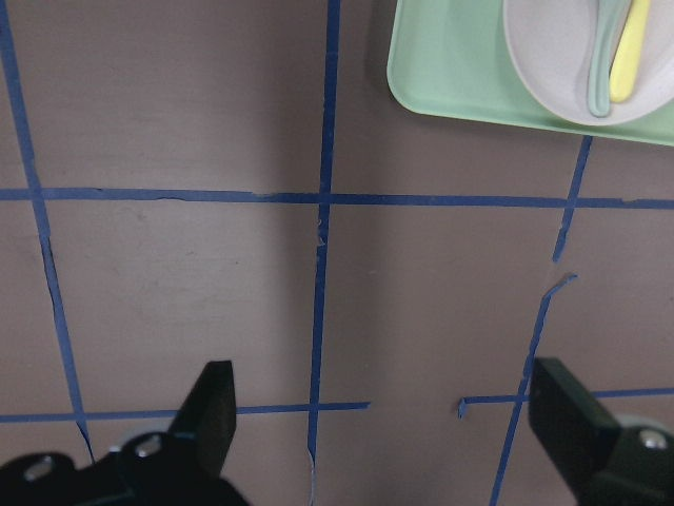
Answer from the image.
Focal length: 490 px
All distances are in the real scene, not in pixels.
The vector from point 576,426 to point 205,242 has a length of 15 in.
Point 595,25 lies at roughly 16 in from the camera.
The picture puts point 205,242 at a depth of 17 in.
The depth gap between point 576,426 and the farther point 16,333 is 13 in.
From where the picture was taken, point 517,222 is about 19 in away.
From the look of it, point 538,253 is 19 in from the camera.
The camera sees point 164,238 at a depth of 17 in.
